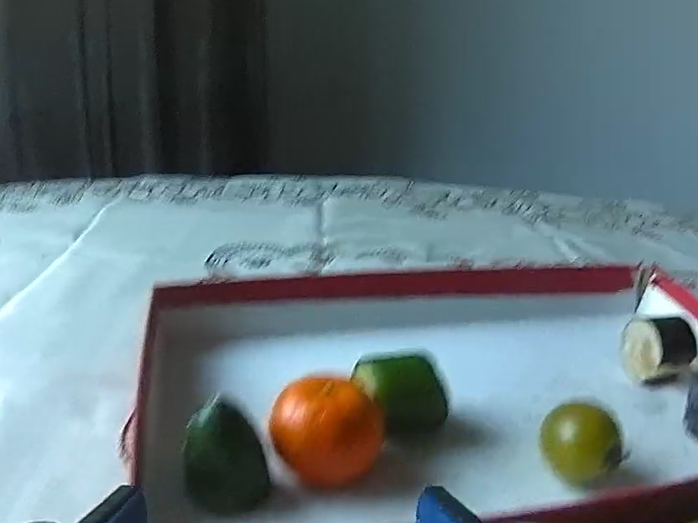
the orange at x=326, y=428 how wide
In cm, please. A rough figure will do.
Around 4 centimetres.
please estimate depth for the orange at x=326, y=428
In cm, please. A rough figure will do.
Around 22 centimetres.
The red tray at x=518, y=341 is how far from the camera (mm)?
Around 340 millimetres.
